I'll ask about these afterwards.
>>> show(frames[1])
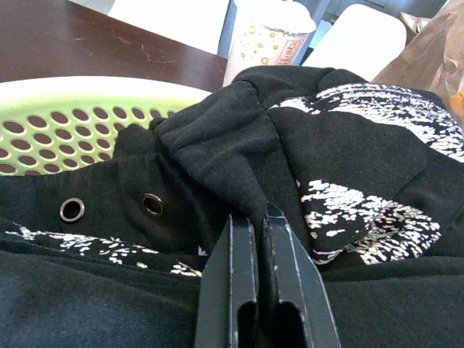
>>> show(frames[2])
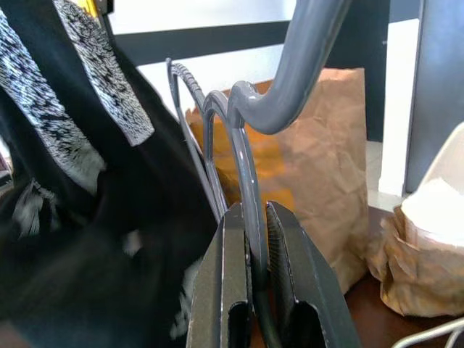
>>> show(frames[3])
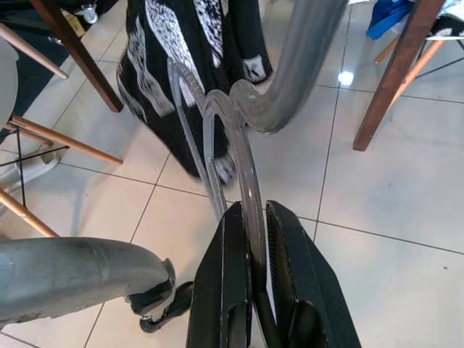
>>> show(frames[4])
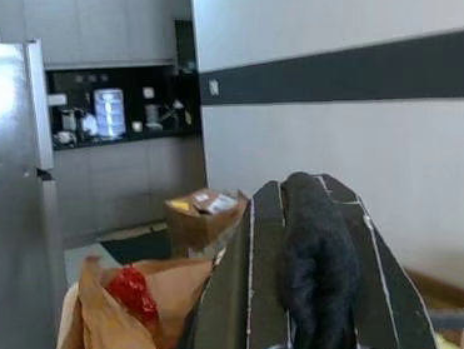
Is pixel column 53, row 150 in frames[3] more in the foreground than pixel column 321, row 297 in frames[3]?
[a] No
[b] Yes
[a] No
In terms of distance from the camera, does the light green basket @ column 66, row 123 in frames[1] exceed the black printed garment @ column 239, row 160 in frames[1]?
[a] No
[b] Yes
[b] Yes
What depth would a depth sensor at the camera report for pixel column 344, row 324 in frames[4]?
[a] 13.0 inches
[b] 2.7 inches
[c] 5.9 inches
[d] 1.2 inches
[b] 2.7 inches
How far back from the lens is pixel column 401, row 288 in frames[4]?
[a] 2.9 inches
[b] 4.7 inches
[a] 2.9 inches
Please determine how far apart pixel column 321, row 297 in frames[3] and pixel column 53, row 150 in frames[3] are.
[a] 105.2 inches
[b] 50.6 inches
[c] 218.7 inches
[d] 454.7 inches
[b] 50.6 inches
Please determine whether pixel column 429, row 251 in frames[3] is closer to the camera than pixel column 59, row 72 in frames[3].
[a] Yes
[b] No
[a] Yes
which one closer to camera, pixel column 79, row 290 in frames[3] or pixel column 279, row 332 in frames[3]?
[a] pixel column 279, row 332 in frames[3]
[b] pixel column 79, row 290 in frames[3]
[a] pixel column 279, row 332 in frames[3]
